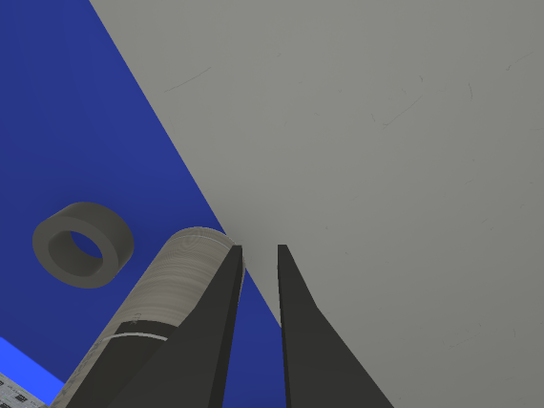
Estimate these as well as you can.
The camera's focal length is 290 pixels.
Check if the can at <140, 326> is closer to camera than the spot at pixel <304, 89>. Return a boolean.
True
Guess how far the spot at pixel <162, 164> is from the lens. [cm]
16.3 cm
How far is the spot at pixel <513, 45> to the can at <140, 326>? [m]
0.194 m
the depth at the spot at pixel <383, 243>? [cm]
17.5 cm
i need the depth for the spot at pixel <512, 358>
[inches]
8.2 in
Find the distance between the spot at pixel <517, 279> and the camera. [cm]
18.0 cm
